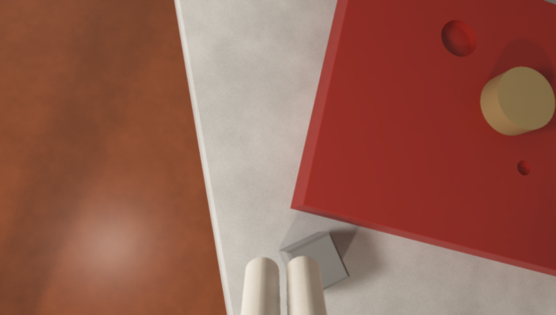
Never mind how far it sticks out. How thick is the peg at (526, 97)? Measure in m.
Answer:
0.039 m
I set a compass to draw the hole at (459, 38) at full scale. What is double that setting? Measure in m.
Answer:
0.025 m
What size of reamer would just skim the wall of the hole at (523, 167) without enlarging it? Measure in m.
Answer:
0.009 m
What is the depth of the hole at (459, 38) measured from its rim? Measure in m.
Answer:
0.006 m
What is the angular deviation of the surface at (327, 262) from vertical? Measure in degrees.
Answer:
90°
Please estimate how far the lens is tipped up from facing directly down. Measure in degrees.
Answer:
15°
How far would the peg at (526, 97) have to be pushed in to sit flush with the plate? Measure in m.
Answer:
0.016 m
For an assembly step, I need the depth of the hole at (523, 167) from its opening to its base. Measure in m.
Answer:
0.003 m
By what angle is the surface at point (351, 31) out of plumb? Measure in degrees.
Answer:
90°
